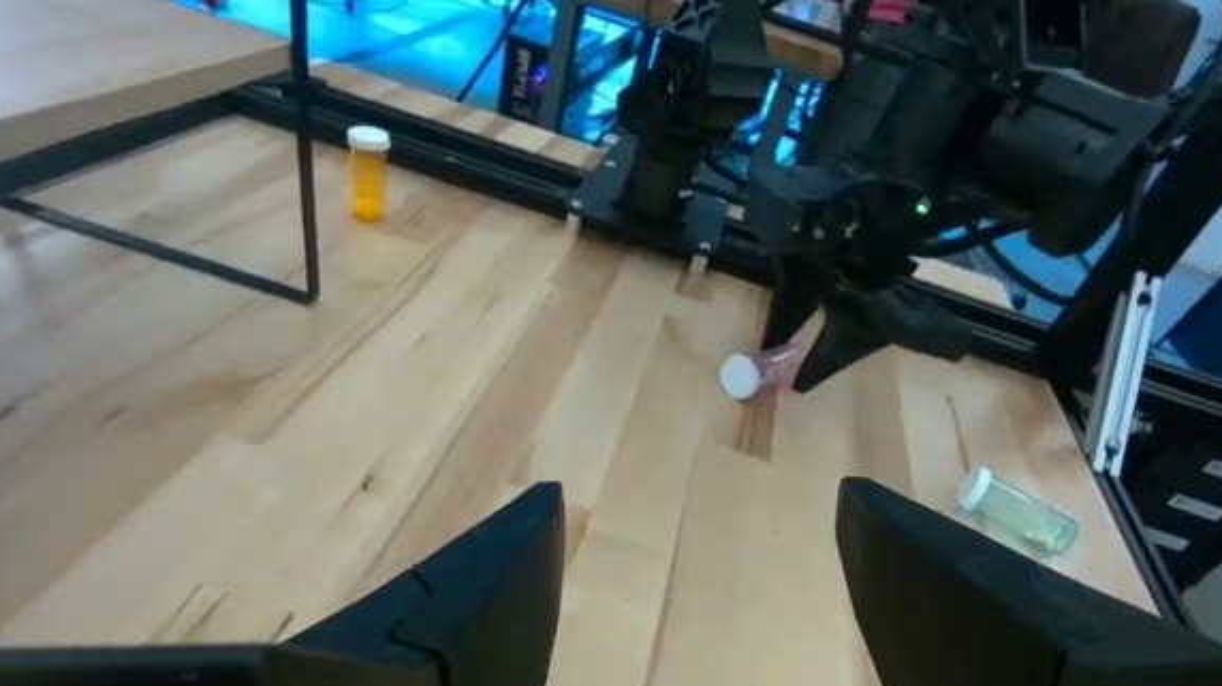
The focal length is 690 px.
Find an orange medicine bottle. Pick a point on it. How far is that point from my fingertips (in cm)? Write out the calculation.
Where the fingertips would meet: at (701, 512), depth ≈ 11.0 cm
Orange medicine bottle: at (366, 137), depth ≈ 46.5 cm
Forward = object depth - fingertip depth = 46.5 - 11.0 = 35.5 cm
Right of the fingertips ≈ -19.3 cm
Down from the fingertips ≈ -19.0 cm
Total distance = sqrt(forward^2 + right^2 + down^2) = sqrt(35.5^2 + (-19.3)^2 + (-19.0)^2) = 44.7 cm
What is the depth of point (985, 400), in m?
0.524
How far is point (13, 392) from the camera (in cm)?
31.0
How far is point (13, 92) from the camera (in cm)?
22.1
